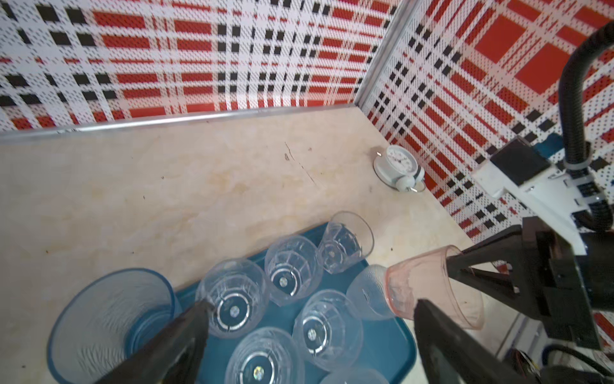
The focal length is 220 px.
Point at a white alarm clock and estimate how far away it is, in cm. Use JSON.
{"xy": [397, 168], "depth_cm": 58.2}
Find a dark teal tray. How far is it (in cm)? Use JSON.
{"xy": [389, 346], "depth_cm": 37.2}
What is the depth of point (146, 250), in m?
0.341
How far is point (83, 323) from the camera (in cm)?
18.5
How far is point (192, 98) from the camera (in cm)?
54.4
